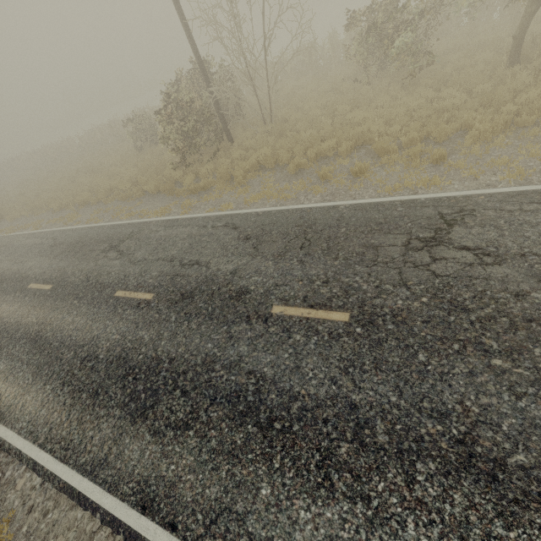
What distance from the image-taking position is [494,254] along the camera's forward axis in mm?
4668

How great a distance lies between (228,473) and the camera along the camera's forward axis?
12.5 feet

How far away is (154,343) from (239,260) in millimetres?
2719

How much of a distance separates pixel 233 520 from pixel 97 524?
7.55 ft

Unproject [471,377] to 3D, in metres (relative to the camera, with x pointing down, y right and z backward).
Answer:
(1.41, 2.65, -3.57)

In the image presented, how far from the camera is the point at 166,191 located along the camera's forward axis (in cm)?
1246

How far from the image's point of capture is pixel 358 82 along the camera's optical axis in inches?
567

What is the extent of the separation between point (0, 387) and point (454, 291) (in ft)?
33.8

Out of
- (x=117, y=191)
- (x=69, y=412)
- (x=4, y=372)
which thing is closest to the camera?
(x=69, y=412)

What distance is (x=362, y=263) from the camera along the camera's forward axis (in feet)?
18.0

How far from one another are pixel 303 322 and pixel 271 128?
11406mm

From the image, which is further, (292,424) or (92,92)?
(92,92)

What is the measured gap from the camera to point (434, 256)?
5043 millimetres

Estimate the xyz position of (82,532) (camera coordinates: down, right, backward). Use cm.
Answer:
(396, -284, -408)

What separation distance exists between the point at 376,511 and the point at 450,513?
75cm

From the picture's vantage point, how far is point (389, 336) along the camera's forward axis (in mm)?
4281

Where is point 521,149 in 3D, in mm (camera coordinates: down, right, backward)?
(-2973, 6163, -6629)

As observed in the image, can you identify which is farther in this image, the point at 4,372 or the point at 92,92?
the point at 92,92

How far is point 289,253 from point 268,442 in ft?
12.8

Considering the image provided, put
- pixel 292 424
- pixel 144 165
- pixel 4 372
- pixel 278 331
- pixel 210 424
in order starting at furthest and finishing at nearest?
pixel 144 165, pixel 4 372, pixel 278 331, pixel 210 424, pixel 292 424

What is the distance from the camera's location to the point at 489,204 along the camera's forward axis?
218 inches

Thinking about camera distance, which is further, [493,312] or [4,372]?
[4,372]

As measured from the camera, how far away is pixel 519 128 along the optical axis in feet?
23.6
